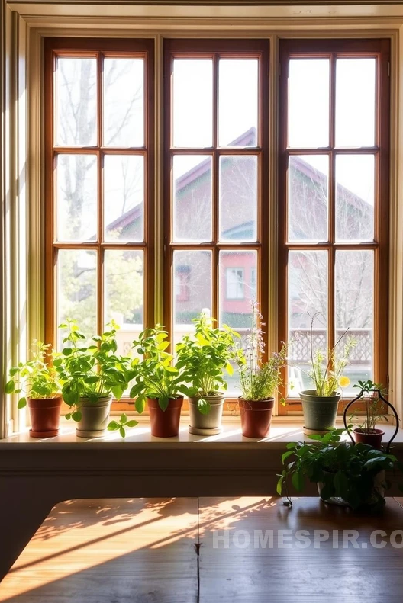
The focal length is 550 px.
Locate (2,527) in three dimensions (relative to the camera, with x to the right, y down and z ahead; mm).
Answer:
(-889, 1014, 2465)

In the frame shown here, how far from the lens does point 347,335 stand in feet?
9.12

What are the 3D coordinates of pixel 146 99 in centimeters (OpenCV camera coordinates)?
(-28, -101, 279)

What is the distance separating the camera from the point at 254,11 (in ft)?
8.37

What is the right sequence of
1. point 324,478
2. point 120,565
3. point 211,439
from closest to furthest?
point 120,565, point 324,478, point 211,439

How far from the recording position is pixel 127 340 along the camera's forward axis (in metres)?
2.80

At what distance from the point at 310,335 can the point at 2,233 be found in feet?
5.09

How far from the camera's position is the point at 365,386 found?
222 cm

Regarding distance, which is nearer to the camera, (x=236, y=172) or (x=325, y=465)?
(x=325, y=465)

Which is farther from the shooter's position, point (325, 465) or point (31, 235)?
point (31, 235)

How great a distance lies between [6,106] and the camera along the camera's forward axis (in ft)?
8.30

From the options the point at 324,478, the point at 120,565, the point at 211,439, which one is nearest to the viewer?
the point at 120,565

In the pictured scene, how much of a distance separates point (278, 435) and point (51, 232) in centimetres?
150

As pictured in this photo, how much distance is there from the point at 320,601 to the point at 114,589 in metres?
0.50

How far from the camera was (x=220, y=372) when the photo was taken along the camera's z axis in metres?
2.54

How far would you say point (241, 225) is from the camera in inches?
110

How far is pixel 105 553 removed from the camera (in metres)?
1.55

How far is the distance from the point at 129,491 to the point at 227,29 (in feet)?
7.39

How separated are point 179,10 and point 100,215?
1.02 m

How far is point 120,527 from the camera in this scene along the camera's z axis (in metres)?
1.71

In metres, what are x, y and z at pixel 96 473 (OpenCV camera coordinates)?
(-0.47, 0.78, 2.48)

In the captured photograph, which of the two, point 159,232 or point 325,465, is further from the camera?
point 159,232

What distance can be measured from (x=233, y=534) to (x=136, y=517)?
0.33 m
